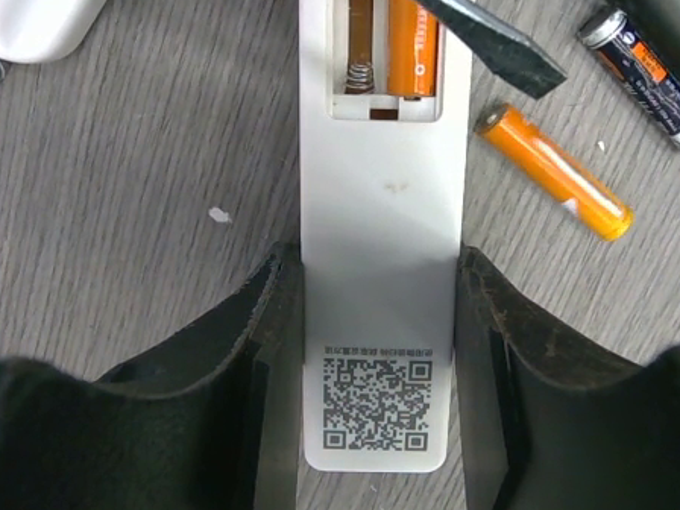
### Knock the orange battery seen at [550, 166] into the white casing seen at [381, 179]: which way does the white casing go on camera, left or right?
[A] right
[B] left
B

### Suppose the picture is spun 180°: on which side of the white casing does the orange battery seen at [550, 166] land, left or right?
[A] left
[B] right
A

